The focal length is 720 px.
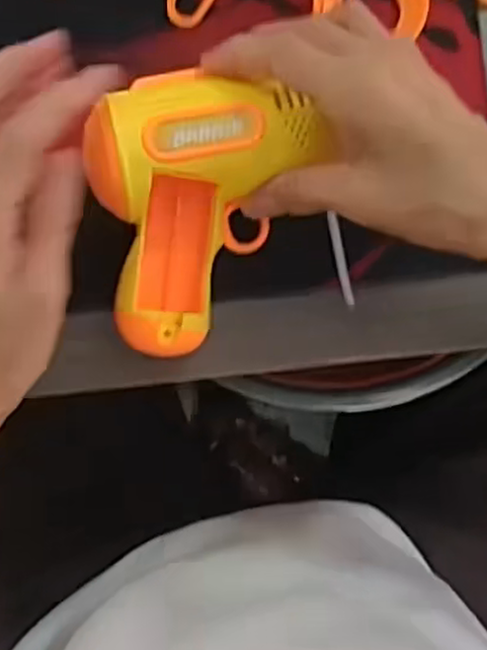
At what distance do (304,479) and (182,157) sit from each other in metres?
0.342

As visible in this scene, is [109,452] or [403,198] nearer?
[403,198]

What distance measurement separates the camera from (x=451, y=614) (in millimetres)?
390

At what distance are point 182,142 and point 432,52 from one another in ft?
0.552

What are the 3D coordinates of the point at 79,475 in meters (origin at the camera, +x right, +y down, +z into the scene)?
(-0.110, 0.100, 0.475)

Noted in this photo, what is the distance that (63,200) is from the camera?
28.4cm

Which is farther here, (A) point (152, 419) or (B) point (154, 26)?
(A) point (152, 419)

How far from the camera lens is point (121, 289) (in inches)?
12.83

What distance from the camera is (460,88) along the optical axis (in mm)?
394

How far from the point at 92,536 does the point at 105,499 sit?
2.6 centimetres

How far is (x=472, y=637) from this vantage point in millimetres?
383

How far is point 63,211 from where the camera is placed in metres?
0.284

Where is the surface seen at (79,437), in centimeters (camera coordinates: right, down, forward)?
(-11.0, 7.5, 47.7)

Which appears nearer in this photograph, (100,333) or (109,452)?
(100,333)

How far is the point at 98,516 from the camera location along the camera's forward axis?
1.573 feet

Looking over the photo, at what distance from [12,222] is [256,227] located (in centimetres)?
11.9

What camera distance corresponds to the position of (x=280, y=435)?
58.6 cm

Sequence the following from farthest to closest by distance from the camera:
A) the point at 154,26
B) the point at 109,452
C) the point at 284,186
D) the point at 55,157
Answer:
the point at 109,452 → the point at 154,26 → the point at 284,186 → the point at 55,157

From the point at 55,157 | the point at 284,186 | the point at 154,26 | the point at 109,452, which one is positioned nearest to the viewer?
the point at 55,157

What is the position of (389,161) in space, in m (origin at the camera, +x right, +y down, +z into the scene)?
(0.056, -0.064, 0.283)

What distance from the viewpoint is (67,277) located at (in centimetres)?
29.4

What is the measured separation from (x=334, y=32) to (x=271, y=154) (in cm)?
5.6

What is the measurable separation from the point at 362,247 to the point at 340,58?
10.2cm
